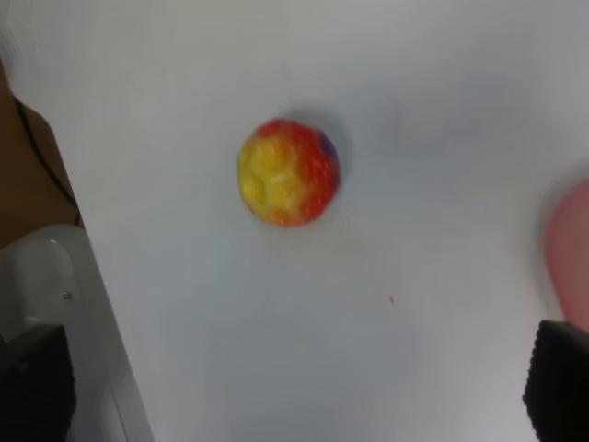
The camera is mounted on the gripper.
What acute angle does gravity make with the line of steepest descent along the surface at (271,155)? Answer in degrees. Approx. 87 degrees
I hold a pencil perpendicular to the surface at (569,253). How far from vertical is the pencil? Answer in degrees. Approx. 5 degrees
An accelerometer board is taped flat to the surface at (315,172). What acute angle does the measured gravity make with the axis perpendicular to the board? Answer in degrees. Approx. 47 degrees
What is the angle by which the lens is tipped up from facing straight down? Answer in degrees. Approx. 18 degrees
